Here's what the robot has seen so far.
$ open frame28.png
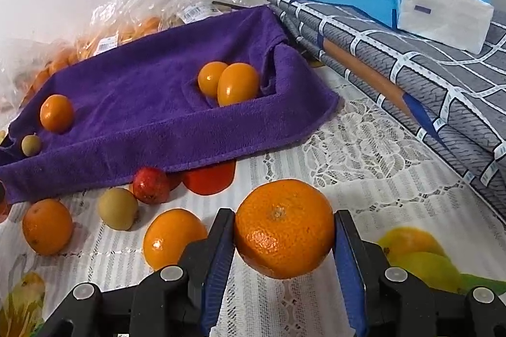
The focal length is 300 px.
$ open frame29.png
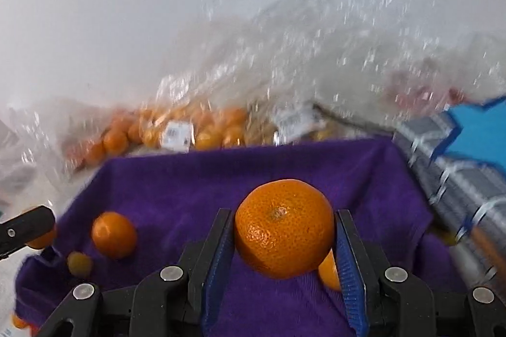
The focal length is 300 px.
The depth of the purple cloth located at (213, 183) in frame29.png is 30 centimetres.
